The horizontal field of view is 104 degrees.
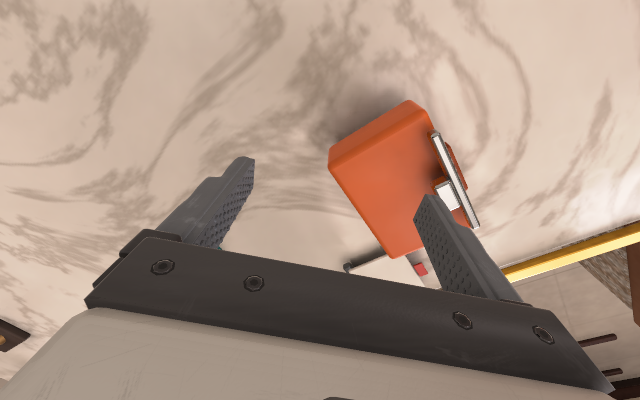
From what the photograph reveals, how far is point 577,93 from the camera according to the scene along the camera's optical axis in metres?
0.242

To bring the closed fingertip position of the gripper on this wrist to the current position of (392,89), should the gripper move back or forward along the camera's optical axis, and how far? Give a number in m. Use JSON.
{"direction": "forward", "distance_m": 0.098}

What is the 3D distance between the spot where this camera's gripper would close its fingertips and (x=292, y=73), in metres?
0.156

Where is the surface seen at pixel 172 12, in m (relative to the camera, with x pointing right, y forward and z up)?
(-0.133, 0.228, 0.169)

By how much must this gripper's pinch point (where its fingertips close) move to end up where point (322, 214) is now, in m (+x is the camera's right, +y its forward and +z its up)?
(-0.007, 0.179, -0.025)

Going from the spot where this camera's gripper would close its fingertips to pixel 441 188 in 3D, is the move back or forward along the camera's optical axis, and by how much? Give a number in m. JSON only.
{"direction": "forward", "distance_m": 0.041}

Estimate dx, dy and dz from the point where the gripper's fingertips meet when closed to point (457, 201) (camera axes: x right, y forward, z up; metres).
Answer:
(0.097, 0.046, -0.007)

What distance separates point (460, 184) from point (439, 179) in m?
0.018

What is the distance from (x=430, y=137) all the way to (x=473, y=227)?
0.310 feet

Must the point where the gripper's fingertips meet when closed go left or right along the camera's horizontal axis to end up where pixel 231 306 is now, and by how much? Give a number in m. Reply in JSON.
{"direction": "left", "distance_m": 0.029}

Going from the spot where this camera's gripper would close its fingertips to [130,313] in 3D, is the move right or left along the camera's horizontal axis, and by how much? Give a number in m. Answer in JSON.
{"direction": "left", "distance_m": 0.047}

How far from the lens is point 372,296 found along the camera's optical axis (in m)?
0.062

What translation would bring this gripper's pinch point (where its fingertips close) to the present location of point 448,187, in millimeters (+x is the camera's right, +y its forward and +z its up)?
(87, 40, 4)

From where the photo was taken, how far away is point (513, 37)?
22.3 centimetres

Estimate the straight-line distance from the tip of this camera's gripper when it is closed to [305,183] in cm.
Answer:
16.0

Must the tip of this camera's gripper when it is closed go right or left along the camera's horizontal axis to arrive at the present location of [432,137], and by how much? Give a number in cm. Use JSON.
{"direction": "right", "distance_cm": 7.0}

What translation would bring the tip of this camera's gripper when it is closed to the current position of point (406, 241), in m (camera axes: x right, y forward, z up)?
(0.075, 0.100, -0.047)

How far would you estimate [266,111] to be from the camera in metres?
0.268

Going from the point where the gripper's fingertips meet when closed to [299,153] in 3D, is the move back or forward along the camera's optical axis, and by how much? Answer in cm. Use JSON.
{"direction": "forward", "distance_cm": 13.8}

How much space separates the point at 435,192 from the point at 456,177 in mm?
20
